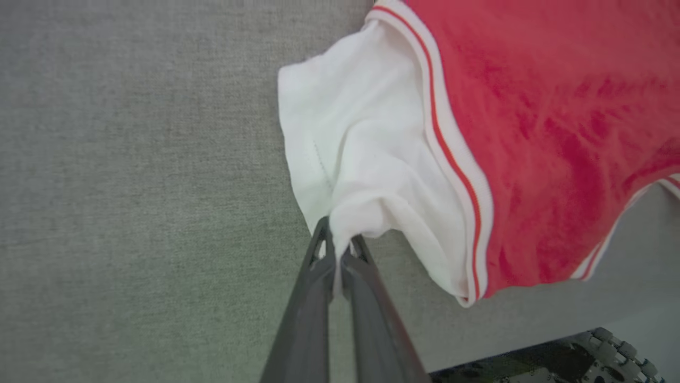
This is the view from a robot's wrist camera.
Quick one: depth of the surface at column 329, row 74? 0.118 meters.
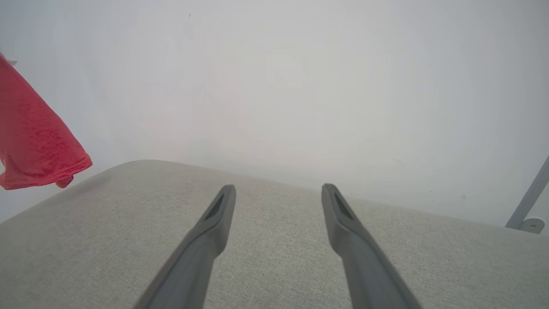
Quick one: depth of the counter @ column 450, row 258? 0.260 meters.
